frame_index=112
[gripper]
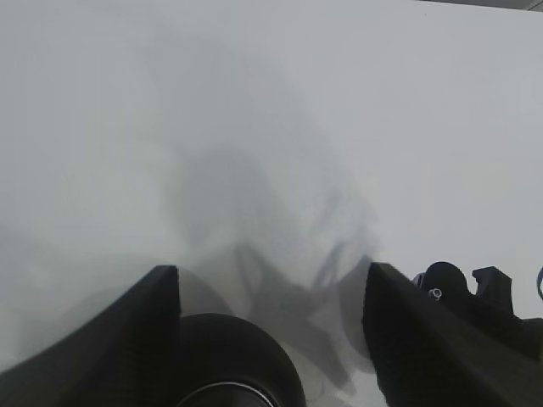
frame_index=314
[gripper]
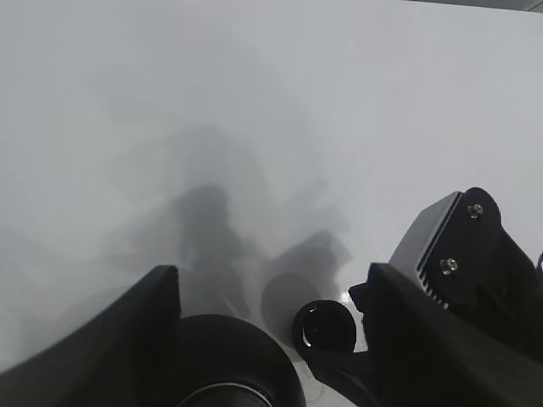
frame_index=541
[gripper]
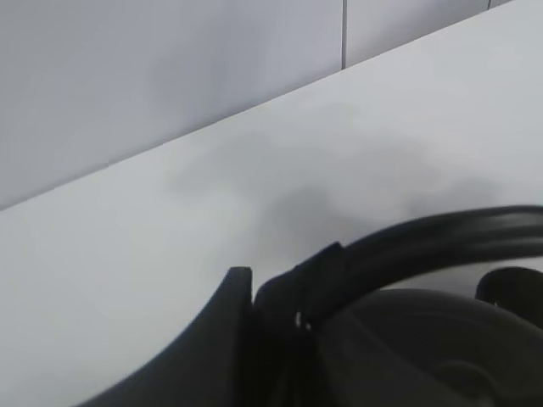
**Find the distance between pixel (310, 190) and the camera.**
roughly 345mm

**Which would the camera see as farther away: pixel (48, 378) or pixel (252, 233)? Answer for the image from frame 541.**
pixel (252, 233)

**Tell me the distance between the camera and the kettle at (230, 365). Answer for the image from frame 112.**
roughly 254mm

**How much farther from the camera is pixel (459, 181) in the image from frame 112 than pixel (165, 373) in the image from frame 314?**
342mm

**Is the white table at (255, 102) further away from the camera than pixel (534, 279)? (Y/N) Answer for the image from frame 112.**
N

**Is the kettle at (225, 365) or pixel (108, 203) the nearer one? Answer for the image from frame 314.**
the kettle at (225, 365)

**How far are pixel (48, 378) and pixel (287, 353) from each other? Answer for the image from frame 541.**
roughly 216mm

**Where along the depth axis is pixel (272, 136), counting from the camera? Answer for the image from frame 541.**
roughly 414mm

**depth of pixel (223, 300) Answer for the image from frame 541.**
roughly 94mm

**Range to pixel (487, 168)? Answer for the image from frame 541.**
roughly 341mm

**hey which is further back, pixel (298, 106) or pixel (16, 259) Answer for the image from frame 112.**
pixel (298, 106)

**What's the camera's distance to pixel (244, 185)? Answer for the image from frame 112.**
roughly 367mm

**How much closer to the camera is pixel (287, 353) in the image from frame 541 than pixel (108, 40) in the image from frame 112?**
259mm

